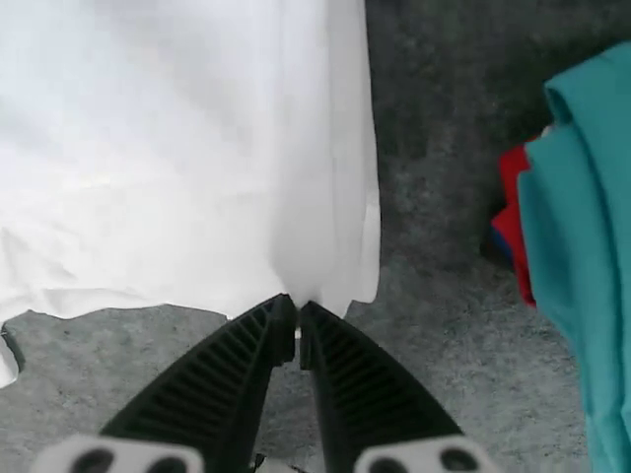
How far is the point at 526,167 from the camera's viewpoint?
142 millimetres

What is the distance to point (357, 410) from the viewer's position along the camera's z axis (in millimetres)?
89

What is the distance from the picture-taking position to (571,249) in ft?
0.341

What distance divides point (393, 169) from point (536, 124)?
5.1 centimetres

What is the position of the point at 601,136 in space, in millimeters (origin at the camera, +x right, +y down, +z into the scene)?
(59, -21, 95)

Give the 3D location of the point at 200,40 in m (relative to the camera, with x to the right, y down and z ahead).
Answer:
(-0.039, -0.060, 0.138)

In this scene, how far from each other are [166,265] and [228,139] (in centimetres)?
6.1

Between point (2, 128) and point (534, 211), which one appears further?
point (2, 128)

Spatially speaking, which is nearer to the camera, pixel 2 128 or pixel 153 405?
pixel 153 405

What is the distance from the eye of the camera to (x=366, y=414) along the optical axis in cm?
8.7

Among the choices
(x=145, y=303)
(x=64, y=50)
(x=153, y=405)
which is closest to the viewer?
(x=153, y=405)

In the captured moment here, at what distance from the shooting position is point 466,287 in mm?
193

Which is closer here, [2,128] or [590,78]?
[590,78]

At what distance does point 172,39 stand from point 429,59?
8.2 centimetres

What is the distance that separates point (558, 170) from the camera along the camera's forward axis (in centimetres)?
9.9

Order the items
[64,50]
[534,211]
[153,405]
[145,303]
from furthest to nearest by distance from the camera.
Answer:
[145,303]
[64,50]
[534,211]
[153,405]

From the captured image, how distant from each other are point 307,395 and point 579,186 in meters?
0.178

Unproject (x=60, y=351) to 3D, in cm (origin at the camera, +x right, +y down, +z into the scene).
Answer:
(-13.8, 5.9, 23.1)

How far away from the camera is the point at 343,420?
0.086m

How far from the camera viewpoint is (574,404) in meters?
0.229

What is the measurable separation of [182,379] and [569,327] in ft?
0.344

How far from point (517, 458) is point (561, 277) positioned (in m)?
0.186

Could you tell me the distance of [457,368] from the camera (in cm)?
21.9
